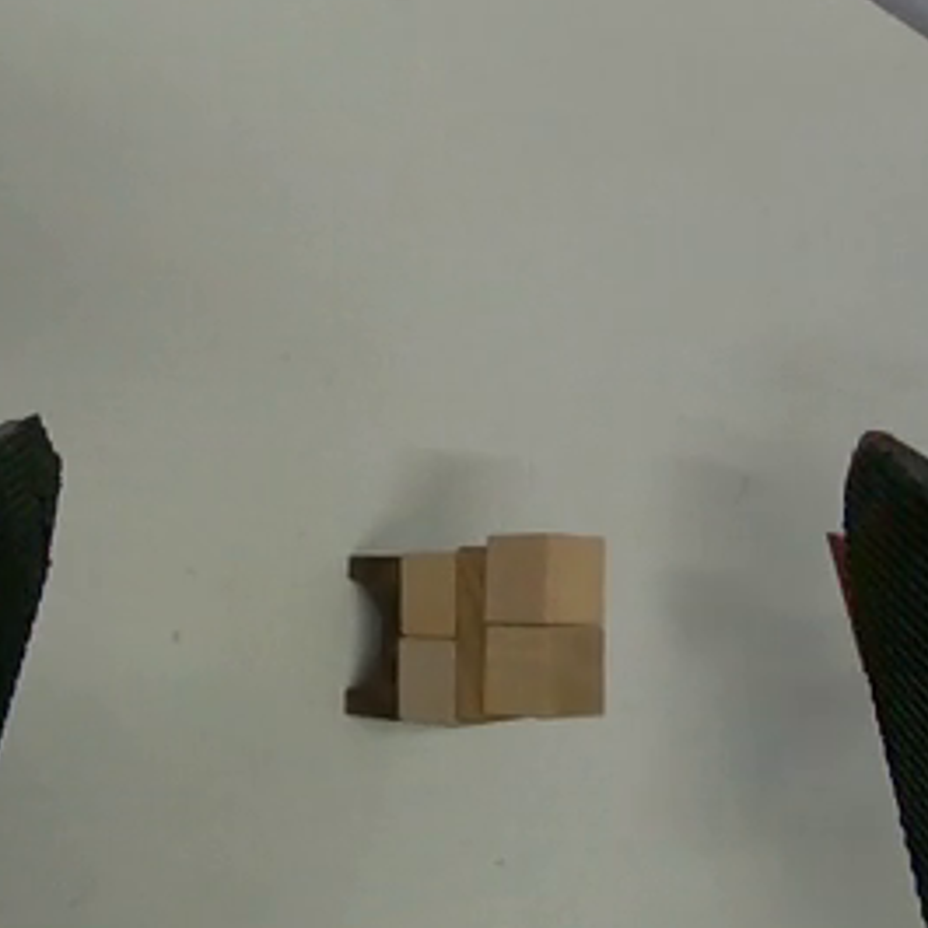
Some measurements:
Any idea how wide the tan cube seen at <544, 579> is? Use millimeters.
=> About 40 mm
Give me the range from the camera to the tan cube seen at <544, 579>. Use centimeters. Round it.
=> About 46 cm
